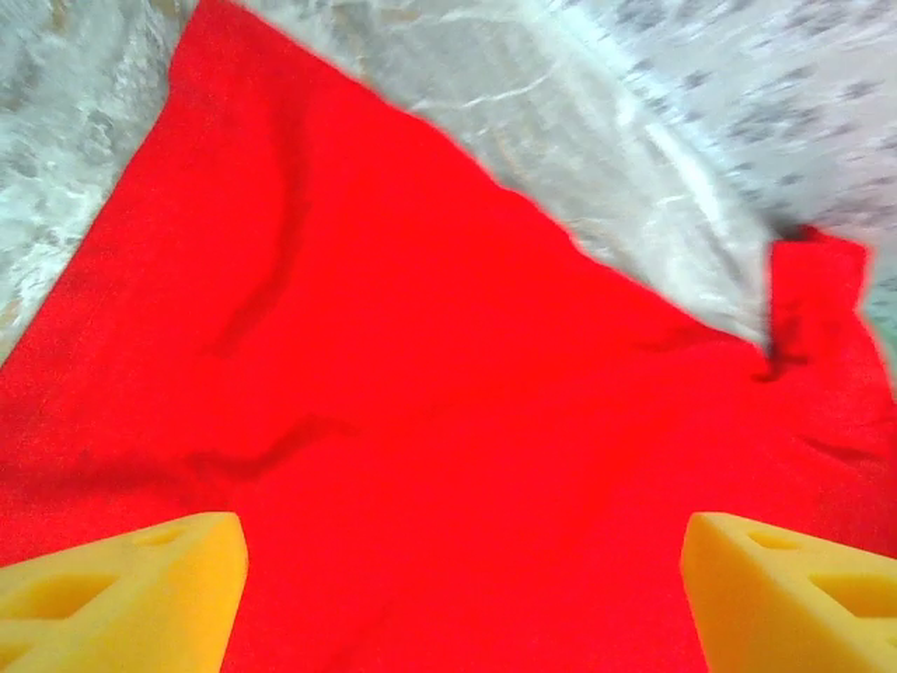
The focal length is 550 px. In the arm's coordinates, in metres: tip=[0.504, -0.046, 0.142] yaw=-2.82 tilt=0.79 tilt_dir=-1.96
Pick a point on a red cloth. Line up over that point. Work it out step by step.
Red cloth: pixel (313, 330)
Going straight down, the gripper lands at: (271, 470)
Offset right in the image ≈ 0.013 m
Offset up in the image ≈ 0.052 m
Image right, in the arm's axes = (cos(yaw), sin(yaw)) = (cos(-2.82), sin(-2.82)) = (-0.949, -0.316)
Image up, in the arm's axes = (-sin(yaw), cos(yaw)) = (0.316, -0.949)
Move = offset right × image right + offset up × image up = 0.013 × (-0.949, -0.316) + 0.052 × (0.316, -0.949) = (0.004, -0.053) m
Goal = tip + move = (0.504, -0.046) + (0.004, -0.053) = (0.508, -0.099) m
Length of the move = √(0.004² + (-0.053)²) = 0.053 m
Lined up before moving (within 0.02 m)? 0.053 ≥ 0.02, so no
